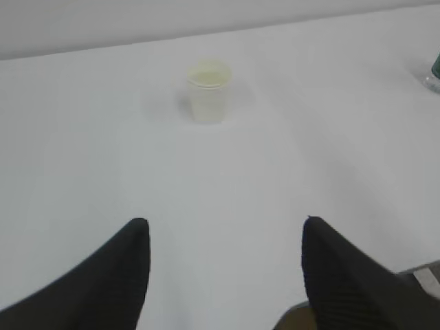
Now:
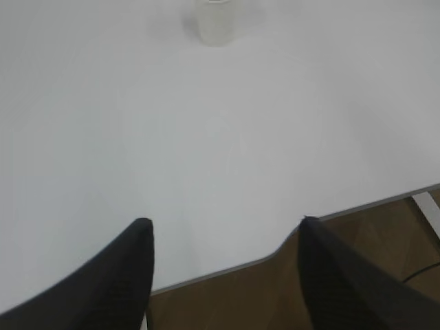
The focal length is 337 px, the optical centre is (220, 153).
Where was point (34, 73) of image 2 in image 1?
[30, 151]
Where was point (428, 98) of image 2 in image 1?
[411, 180]
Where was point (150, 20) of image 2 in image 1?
[146, 100]
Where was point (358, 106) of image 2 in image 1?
[345, 188]
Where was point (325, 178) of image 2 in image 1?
hidden
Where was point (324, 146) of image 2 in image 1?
hidden
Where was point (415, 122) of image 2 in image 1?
[400, 204]
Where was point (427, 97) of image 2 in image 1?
[410, 179]
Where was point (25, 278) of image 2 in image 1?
out of view
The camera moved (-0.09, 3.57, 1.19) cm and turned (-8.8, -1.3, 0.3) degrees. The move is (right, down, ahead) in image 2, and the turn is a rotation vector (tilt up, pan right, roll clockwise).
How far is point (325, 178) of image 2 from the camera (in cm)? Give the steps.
Same point in image 1: hidden, so can't triangulate
Depth ≈ 38.5 cm
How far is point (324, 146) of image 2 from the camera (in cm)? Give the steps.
Same point in image 1: hidden, so can't triangulate
Depth ≈ 40.8 cm
